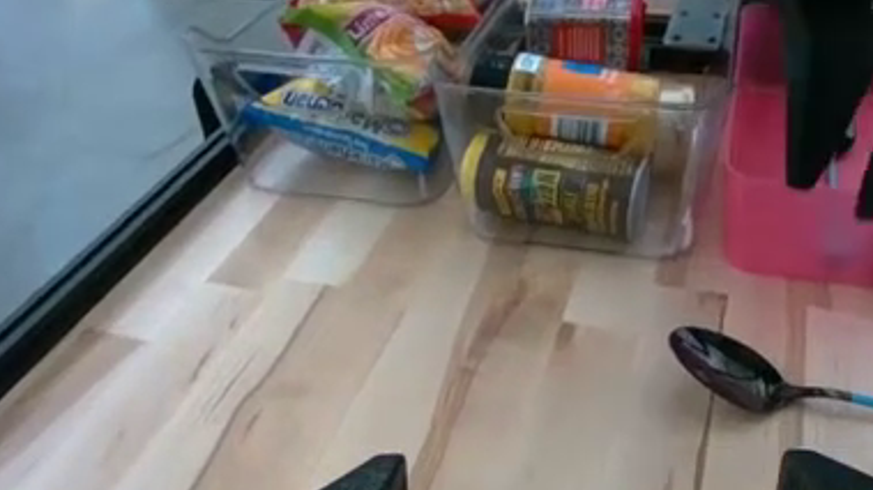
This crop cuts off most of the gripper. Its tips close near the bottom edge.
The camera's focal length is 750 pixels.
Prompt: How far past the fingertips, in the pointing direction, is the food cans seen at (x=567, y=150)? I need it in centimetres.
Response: 35.5

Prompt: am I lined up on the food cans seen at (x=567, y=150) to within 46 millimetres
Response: yes

